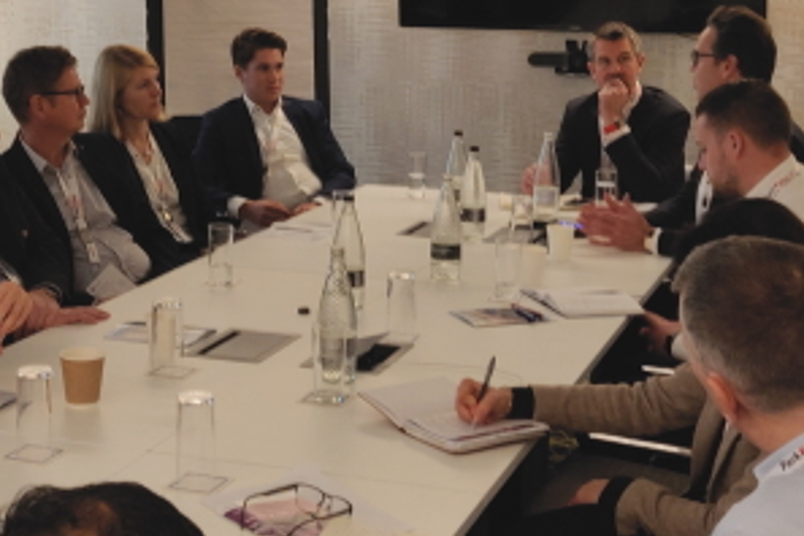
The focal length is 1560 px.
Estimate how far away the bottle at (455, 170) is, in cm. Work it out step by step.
Edge pixels: (463, 129), (455, 202)
True size: about 24.4 cm
Apparent size = sqrt((463 - 455)^2 + (202 - 129)^2) = 73 px
Distance = focal length * true size / apparent size = 1560 * 24.4 / 73 = 521.4 cm
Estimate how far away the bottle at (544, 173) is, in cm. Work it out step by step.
Edge pixels: (546, 132), (546, 215)
True size: about 27.6 cm
Apparent size = 215 - 132 = 83 px
Distance = focal length * true size / apparent size = 1560 * 27.6 / 83 = 518.7 cm
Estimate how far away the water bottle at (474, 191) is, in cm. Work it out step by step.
Edge pixels: (474, 144), (474, 238)
True size: about 28.1 cm
Apparent size = 238 - 144 = 94 px
Distance = focal length * true size / apparent size = 1560 * 28.1 / 94 = 466.3 cm
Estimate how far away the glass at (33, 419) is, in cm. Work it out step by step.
Edge pixels: (43, 364), (32, 463)
True size: about 17.5 cm
Apparent size = sqrt((43 - 32)^2 + (463 - 364)^2) = 100 px
Distance = focal length * true size / apparent size = 1560 * 17.5 / 100 = 273.0 cm
